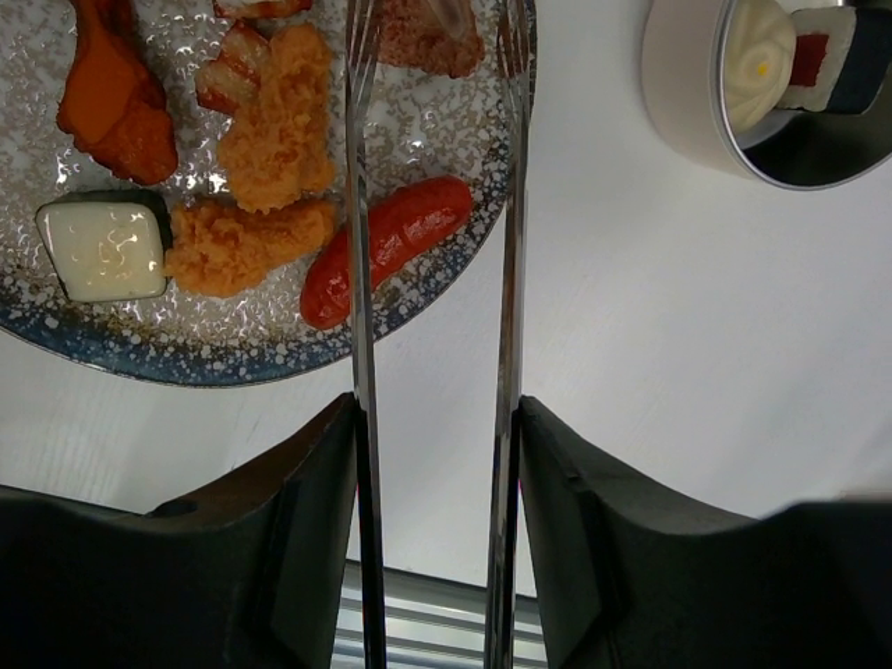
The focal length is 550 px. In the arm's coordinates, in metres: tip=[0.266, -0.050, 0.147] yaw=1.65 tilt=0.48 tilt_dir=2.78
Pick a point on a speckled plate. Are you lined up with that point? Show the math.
Speckled plate: pixel (432, 124)
Where the gripper would land: (391, 281)
Error right in the image: about 0.022 m
Error up in the image: about 0.065 m
Image right, in the arm's axes = (cos(yaw), sin(yaw)) = (cos(1.65), sin(1.65)) = (-0.079, 0.997)
Image up, in the arm's axes = (-sin(yaw), cos(yaw)) = (-0.997, -0.079)
Move = error right * image right + error up * image up = 0.022 * (-0.079, 0.997) + 0.065 * (-0.997, -0.079) = (-0.067, 0.017) m
New position = tip + move = (0.266, -0.050) + (-0.067, 0.017) = (0.199, -0.033) m
Length of the move = sqrt((-0.067)^2 + 0.017^2) = 0.069 m
Lined up (within 0.02 m)? 0.069 >= 0.02, so no
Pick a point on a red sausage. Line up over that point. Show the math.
Red sausage: pixel (425, 209)
Where the gripper would land: (391, 281)
Error right in the image: about 0.015 m
Error up in the image: about 0.033 m
Image right, in the arm's axes = (cos(yaw), sin(yaw)) = (cos(1.65), sin(1.65)) = (-0.079, 0.997)
Image up, in the arm's axes = (-sin(yaw), cos(yaw)) = (-0.997, -0.079)
Move = error right * image right + error up * image up = 0.015 * (-0.079, 0.997) + 0.033 * (-0.997, -0.079) = (-0.034, 0.012) m
New position = tip + move = (0.266, -0.050) + (-0.034, 0.012) = (0.232, -0.038) m
Length of the move = sqrt((-0.034)^2 + 0.012^2) = 0.036 m
Lined up before the move (within 0.02 m)? 0.036 >= 0.02, so no
